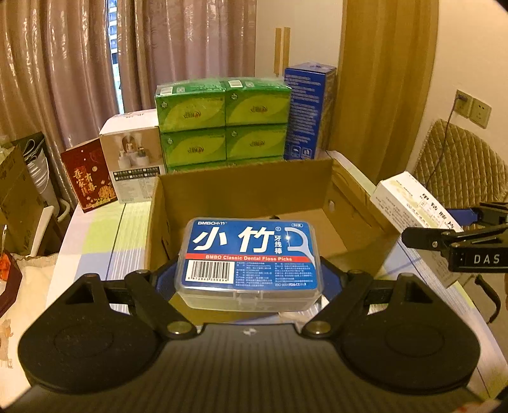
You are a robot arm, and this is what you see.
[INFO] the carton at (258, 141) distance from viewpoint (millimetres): 487
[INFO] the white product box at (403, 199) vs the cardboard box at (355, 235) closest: white product box
